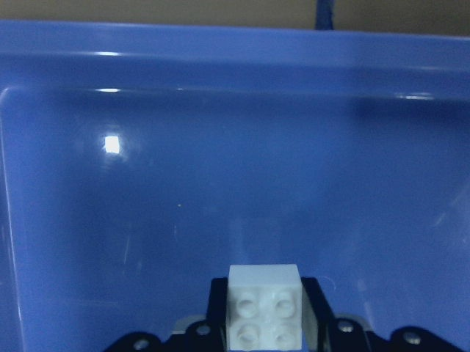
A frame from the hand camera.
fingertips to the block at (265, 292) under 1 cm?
No

